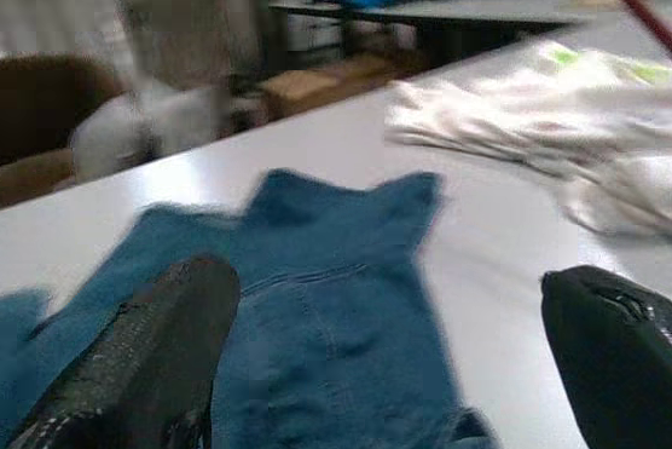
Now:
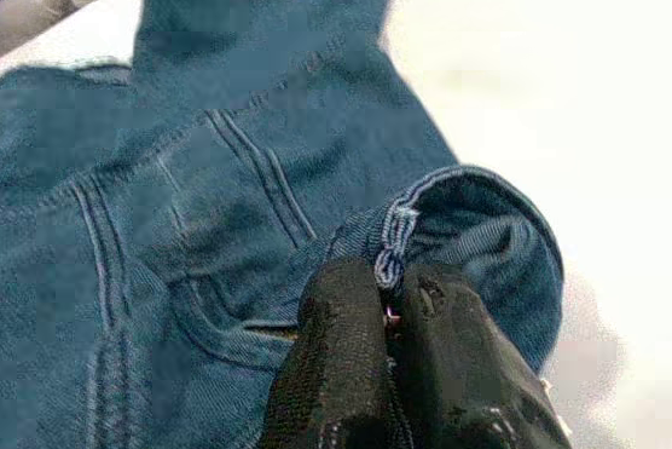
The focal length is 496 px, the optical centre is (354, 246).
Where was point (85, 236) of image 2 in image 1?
hidden
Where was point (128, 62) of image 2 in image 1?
[208, 212]
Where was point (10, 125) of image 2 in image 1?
[127, 241]
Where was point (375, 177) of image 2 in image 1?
[355, 321]
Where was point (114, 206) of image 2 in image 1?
hidden
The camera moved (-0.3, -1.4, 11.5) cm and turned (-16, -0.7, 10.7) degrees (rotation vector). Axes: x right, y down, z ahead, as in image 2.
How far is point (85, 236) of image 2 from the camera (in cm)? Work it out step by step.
Same point in image 1: hidden, so can't triangulate
Depth: about 17.2 cm
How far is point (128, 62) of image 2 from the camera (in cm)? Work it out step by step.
Same point in image 1: (208, 212)
Lens distortion: small
Without the rotation = (208, 212) rotated by (16, 0.7, -10.7) degrees = (190, 97)
Shift in x = 190 - 128 = 62 px
Pixels from centre = 190 - 354 = -164 px
Depth = (focal length * move right - pixels from centre * move ahead) / shift = (496 * (-0.3) - (-164) * 11.5) / 62 = (-148.8 - (-1886)) / 62 = 1737.2 / 62 = 28.0 cm
